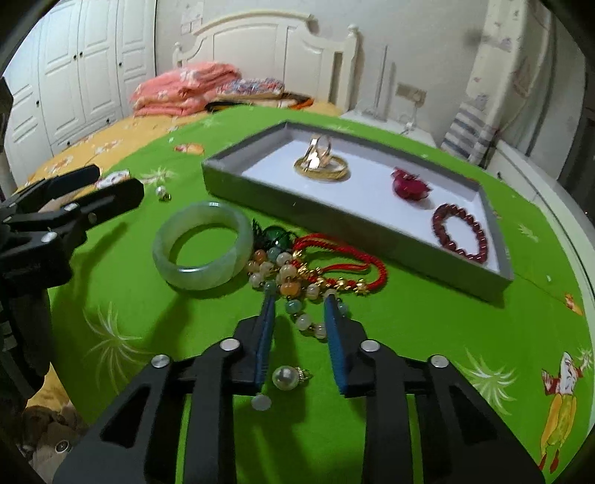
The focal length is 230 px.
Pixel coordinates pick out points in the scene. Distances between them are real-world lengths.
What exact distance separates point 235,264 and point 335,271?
0.223 feet

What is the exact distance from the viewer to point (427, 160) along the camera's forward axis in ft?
0.80

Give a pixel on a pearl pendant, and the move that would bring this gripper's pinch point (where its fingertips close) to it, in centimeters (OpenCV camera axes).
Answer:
(288, 377), offset (-0.6, 2.8, -2.9)

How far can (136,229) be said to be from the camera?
17.7cm

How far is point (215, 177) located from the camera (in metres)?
0.19

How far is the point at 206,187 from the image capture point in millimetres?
209

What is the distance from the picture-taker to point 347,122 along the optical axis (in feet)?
1.39

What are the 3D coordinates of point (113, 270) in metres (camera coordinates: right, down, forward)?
(-0.152, 0.020, 0.143)

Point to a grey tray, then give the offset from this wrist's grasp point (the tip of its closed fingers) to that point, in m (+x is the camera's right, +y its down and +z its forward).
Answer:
[253,193], offset (-0.039, -0.080, 0.055)

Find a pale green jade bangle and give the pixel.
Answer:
(203, 250)

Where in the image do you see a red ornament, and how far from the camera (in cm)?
[410, 185], 21.3 cm

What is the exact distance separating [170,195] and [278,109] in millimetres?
375

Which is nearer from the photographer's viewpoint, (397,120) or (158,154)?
(158,154)

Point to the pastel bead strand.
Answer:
(298,309)

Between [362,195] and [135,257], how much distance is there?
21.9 centimetres

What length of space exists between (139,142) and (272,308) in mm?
1105

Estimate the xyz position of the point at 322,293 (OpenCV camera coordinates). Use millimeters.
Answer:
(15, 30, 144)

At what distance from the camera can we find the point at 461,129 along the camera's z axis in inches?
29.42

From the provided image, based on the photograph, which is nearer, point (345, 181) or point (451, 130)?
point (345, 181)

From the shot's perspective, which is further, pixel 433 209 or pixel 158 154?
pixel 158 154

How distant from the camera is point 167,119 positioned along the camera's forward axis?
1.02 meters

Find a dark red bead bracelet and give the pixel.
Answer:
(460,232)

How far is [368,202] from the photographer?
0.705 feet
